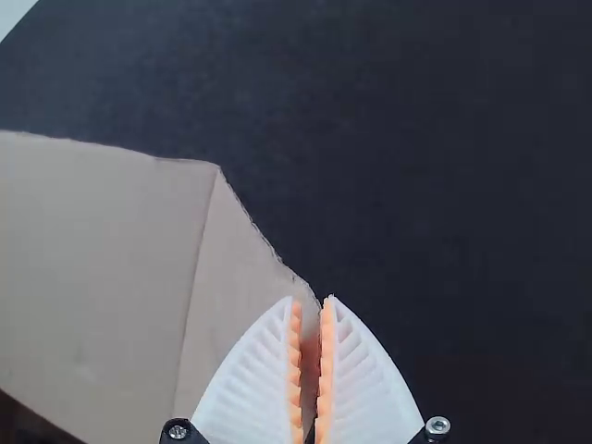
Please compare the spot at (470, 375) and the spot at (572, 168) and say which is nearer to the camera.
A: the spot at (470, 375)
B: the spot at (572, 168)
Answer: A
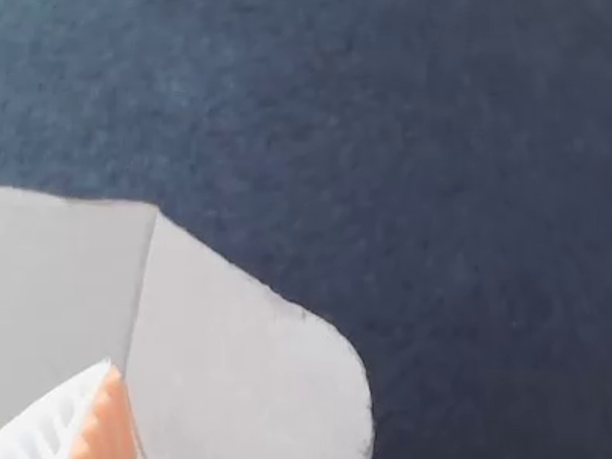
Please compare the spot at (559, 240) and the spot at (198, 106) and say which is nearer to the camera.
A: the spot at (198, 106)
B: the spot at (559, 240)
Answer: B
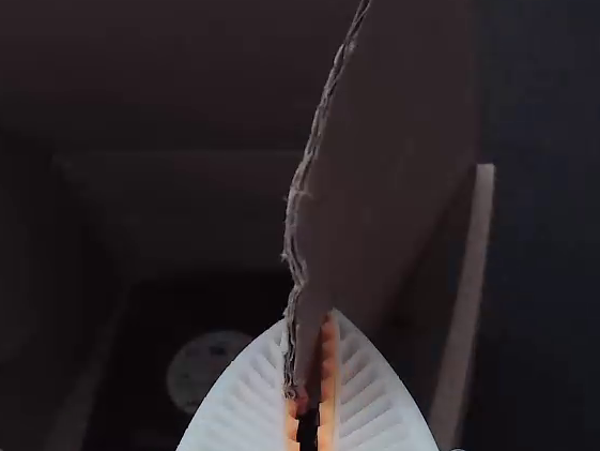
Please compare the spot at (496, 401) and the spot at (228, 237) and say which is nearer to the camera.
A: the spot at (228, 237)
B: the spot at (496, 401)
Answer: B
